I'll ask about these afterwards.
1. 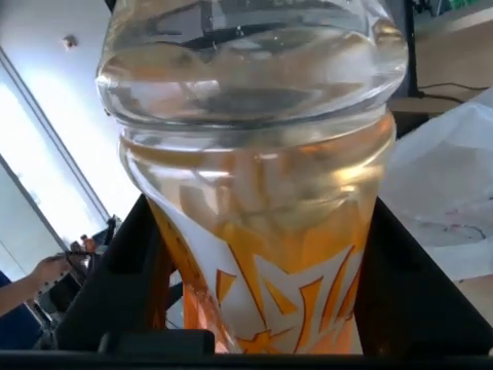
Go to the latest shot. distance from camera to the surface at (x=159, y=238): 0.092m
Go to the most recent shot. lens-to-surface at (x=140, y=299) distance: 0.074m
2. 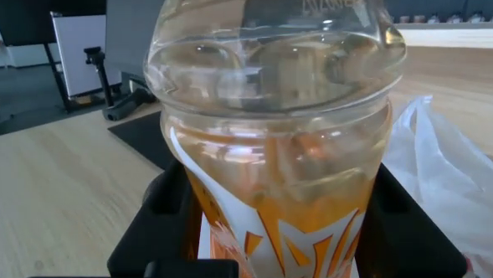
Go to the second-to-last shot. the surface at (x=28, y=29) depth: 3.687m
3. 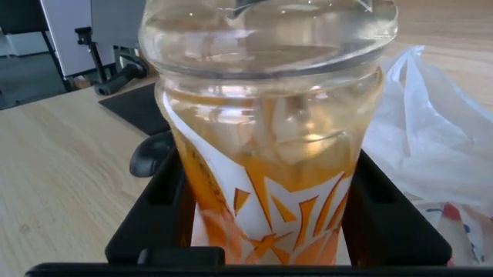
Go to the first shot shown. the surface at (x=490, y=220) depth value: 0.385m
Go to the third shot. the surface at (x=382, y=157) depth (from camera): 0.240m
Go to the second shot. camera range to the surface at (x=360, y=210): 0.082m
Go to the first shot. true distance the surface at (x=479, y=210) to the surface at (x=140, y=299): 0.442m
